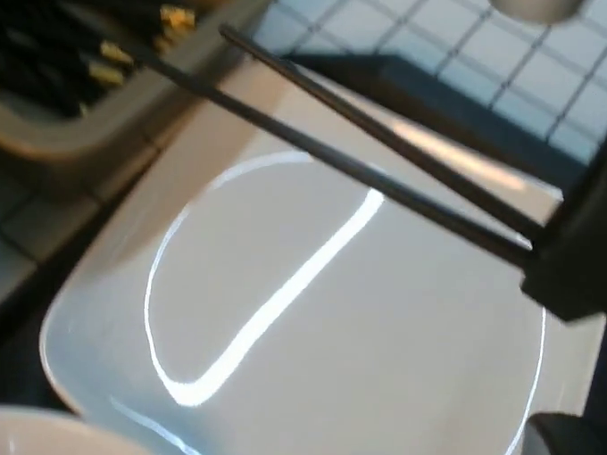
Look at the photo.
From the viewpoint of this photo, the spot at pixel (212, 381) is 371 mm away.
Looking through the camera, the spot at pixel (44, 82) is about 444 mm away.
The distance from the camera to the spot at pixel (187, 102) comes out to 451 mm.
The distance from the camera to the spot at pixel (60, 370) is 343 mm.
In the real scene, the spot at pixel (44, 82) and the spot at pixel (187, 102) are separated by 79 mm, point to point.
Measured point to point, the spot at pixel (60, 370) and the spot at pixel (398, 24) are 322 mm apart.
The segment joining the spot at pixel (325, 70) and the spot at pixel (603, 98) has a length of 188 mm.
